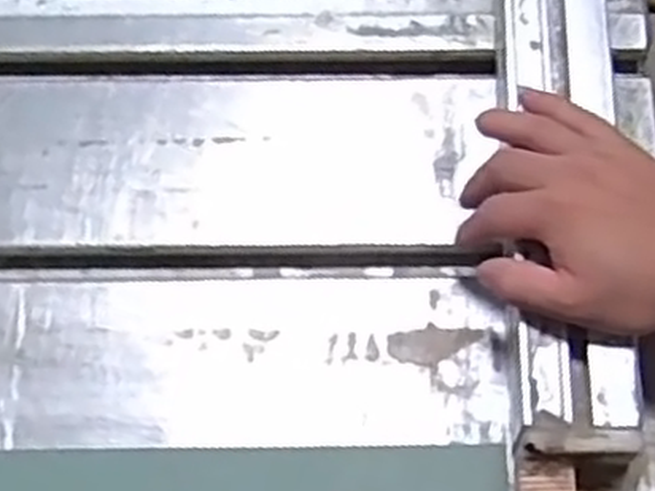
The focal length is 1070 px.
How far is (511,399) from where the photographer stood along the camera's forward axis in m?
0.577

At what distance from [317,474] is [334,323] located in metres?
0.084

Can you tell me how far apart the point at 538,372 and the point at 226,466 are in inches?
6.85

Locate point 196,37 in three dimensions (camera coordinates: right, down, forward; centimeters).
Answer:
(-8.1, -13.0, 67.4)

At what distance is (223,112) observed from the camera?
2.138ft

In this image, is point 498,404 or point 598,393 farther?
point 498,404

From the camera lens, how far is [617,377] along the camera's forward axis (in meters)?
0.517

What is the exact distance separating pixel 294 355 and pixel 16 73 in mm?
249

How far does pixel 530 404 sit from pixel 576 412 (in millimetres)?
24

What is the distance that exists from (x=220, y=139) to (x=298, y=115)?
4.9 centimetres

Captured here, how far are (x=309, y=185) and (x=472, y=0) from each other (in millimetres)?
158

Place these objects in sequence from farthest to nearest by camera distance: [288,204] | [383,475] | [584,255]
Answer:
[288,204] → [383,475] → [584,255]

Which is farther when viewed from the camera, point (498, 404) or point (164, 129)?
point (164, 129)

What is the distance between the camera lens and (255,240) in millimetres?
623

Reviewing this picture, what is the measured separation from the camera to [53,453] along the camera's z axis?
0.585 m

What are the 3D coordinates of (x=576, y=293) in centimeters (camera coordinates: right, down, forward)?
(11.9, 2.3, 50.3)

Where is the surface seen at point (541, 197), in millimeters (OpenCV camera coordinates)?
(105, -23, 521)

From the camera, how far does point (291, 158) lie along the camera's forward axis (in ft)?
2.105

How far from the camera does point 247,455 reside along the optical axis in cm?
57.7

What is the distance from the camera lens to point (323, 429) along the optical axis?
0.578 m

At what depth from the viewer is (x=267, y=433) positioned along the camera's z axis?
0.580 meters

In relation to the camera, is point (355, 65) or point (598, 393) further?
point (355, 65)

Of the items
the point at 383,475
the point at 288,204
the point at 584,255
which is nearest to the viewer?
the point at 584,255
